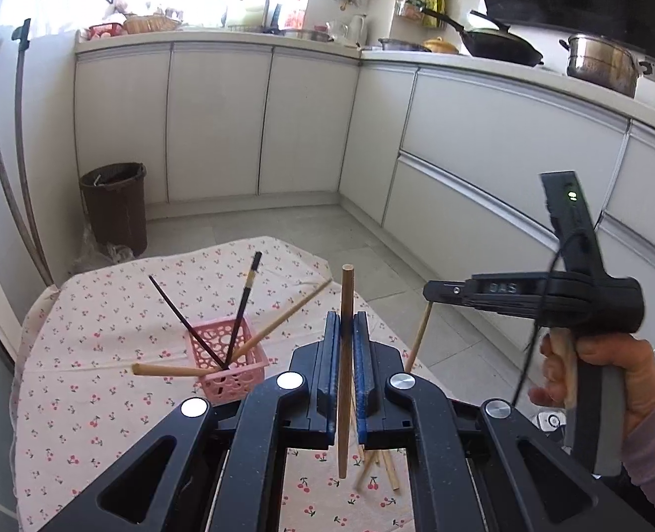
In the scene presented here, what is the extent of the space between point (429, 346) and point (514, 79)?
0.767 meters

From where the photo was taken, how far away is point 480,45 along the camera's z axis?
77.2 centimetres

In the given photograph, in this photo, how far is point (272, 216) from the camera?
4.404 ft

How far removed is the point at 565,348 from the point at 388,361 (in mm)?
151

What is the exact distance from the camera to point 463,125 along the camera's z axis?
75.6 cm

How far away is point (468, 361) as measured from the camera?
2.524 feet

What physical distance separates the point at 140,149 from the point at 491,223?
4.060ft

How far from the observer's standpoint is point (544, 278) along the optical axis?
5.51 inches

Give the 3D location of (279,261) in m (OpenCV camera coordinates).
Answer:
(-0.094, -0.009, 0.600)

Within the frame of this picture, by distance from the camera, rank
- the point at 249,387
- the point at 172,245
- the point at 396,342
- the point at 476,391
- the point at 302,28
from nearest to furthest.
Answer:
the point at 249,387, the point at 396,342, the point at 476,391, the point at 172,245, the point at 302,28

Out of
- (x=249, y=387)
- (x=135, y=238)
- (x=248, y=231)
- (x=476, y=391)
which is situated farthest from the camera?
(x=248, y=231)

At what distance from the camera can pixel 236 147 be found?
3.749ft

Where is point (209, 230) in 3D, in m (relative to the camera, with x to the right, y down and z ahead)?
(-0.480, -0.139, 1.175)

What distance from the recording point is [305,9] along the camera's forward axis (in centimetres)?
128.3

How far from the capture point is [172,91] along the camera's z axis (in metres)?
0.892

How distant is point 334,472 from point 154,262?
48.1 cm

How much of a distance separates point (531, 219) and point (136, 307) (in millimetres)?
855

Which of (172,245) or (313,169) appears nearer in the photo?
(172,245)

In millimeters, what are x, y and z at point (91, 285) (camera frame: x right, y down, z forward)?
(-447, 45, 452)

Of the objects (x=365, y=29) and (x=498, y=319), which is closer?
(x=498, y=319)

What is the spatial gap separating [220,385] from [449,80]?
956 mm

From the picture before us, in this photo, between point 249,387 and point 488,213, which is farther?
point 488,213

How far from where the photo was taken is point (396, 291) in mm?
1012
